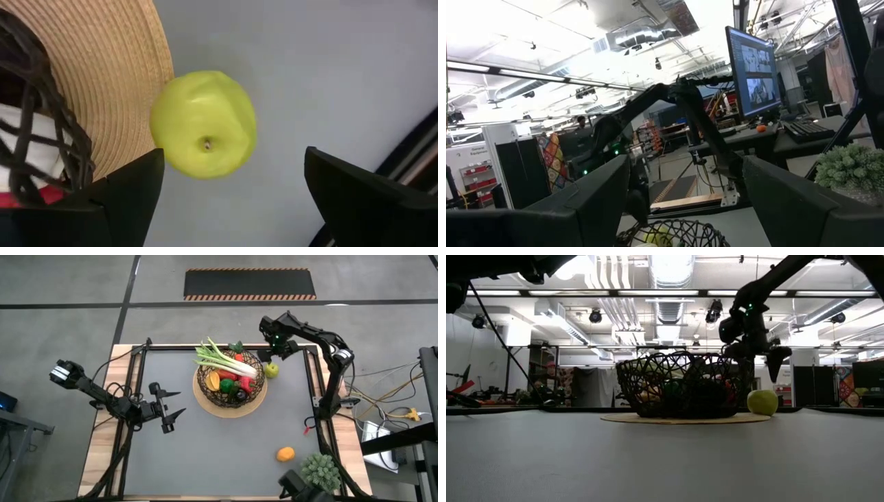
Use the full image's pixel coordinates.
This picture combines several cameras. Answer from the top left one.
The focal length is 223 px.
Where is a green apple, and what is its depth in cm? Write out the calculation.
Location: (204, 123)
Edges: (185, 75), (223, 175)
Size in pixels = √((223 - 185)² + (175 - 75)²) = 107 px
Actual size ≈ 7.0 cm
Distance = focal length · actual size / size in pixels = 223 · 7.0 / 107 = 14.6 cm
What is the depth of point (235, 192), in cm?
24.0
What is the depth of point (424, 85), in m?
0.182
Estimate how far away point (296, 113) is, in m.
0.195
